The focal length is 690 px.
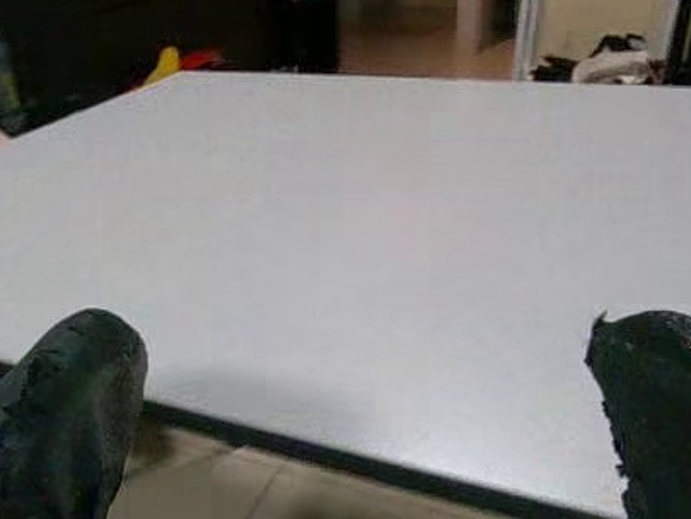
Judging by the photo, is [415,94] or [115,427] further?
[415,94]

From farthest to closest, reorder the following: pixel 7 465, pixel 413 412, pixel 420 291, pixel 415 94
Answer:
pixel 415 94 > pixel 420 291 > pixel 413 412 > pixel 7 465

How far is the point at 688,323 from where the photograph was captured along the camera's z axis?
0.288 feet

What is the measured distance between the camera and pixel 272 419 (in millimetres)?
316

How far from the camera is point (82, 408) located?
77 millimetres

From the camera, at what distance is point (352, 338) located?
370mm

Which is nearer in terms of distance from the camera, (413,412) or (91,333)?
(91,333)

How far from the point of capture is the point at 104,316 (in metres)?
0.096

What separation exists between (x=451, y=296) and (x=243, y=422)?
0.147m

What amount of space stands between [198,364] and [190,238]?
0.526 ft

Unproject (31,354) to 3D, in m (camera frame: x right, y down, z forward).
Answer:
(-0.038, 0.011, 0.082)

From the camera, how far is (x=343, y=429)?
0.308 metres

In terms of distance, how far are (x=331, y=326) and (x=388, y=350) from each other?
0.039 m

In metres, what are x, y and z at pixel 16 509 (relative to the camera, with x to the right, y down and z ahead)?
(-0.031, 0.023, 0.063)

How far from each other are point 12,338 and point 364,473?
0.758 feet

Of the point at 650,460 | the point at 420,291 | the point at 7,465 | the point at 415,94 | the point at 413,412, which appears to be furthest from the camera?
the point at 415,94

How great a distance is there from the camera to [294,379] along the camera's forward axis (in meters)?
0.342

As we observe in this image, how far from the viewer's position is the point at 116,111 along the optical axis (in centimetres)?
85.4

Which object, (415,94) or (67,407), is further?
(415,94)

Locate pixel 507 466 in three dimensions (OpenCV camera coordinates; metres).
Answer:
(0.065, 0.084, 0.282)

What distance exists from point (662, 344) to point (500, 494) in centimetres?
20.5

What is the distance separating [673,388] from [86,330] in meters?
0.073

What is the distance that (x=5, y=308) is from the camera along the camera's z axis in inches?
16.94
